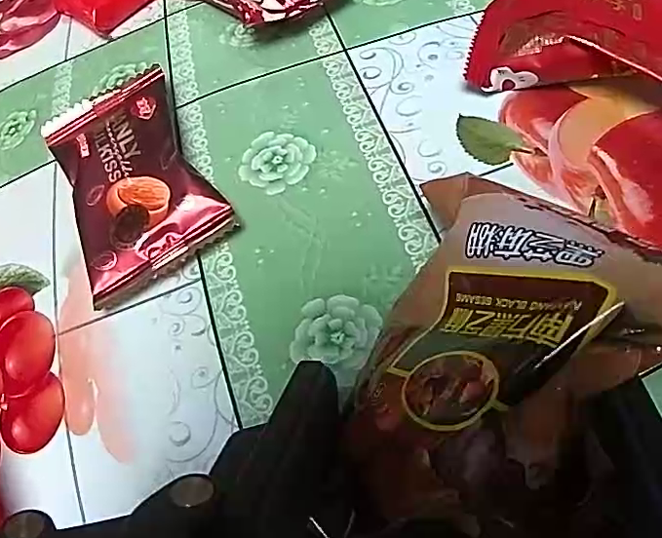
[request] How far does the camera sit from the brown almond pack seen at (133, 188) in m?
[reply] 0.163 meters.
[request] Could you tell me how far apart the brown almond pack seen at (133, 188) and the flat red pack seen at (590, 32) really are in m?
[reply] 0.137 meters.
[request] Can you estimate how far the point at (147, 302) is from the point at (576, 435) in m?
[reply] 0.112 meters.
